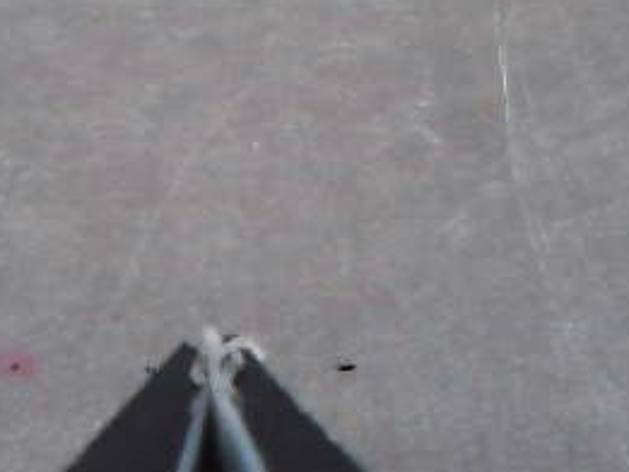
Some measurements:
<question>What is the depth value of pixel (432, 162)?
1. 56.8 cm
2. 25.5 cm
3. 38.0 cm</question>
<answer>3.</answer>
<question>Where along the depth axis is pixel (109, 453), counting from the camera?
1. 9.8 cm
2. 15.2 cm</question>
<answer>1.</answer>
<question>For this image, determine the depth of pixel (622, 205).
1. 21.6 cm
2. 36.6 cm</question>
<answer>2.</answer>
